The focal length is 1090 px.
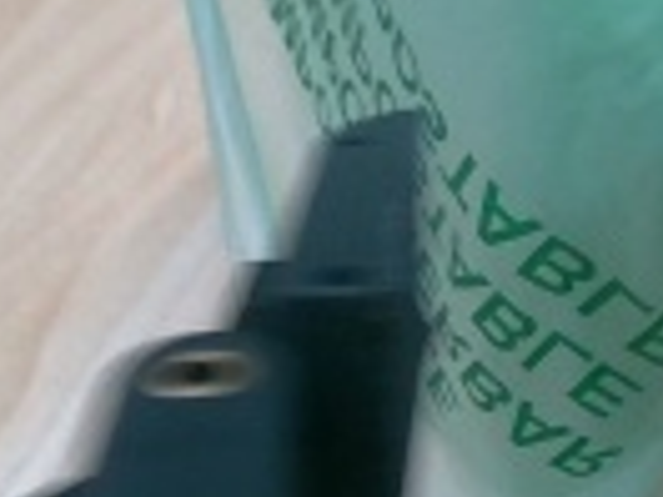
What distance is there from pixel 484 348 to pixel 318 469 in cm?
4.9

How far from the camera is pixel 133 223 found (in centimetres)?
29.1

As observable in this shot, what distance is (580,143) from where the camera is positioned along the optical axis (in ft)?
0.34

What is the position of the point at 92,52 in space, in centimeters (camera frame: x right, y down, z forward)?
(-7.0, -5.9, 33.8)

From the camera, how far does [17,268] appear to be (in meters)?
0.29

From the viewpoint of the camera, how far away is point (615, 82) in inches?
3.85

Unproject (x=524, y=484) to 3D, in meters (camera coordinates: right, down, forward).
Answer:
(0.027, 0.032, 0.147)

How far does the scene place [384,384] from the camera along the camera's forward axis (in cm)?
8.1

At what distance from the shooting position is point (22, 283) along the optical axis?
11.36 inches

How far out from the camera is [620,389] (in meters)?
0.13

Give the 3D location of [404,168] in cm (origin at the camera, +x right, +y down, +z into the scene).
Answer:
(0.7, -0.7, 9.7)

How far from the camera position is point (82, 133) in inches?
12.47

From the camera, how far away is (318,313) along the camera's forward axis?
7.9 cm
